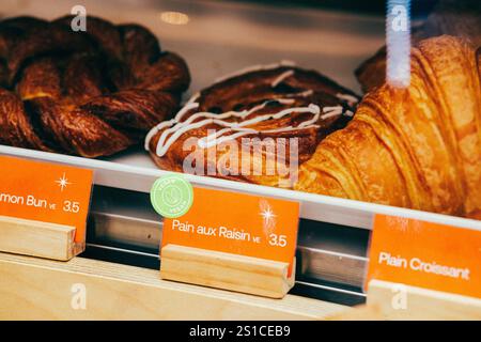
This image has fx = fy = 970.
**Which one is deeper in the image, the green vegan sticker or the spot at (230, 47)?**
spot at (230, 47)

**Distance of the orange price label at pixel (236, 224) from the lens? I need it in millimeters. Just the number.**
446

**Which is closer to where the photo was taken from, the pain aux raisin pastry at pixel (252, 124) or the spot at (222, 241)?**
spot at (222, 241)

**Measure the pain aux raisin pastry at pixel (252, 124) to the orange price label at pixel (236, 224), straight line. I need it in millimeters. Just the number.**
96

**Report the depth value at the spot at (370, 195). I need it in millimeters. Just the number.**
460

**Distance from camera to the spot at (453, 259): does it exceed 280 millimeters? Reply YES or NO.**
YES

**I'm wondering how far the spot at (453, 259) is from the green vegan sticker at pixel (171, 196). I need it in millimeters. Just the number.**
134

